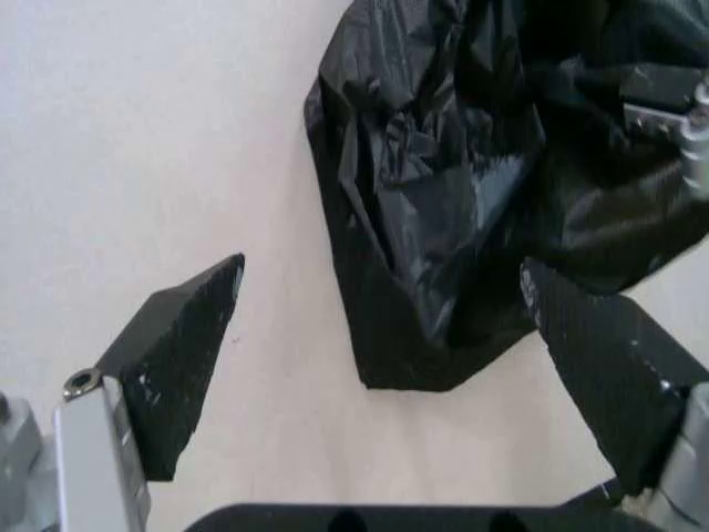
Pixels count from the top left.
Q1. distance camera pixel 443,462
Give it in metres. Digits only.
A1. 0.490

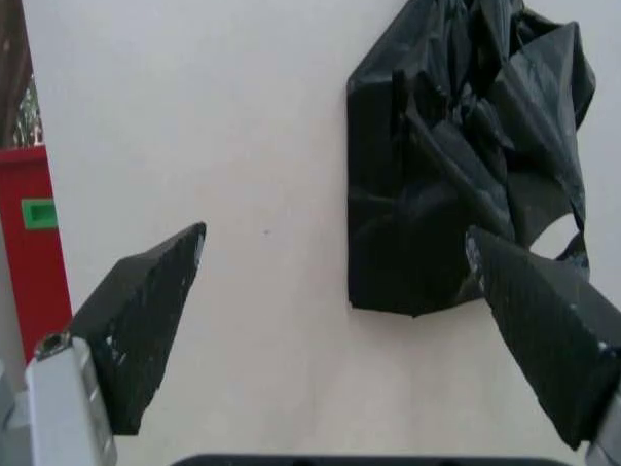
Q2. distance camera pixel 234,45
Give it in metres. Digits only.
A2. 0.427

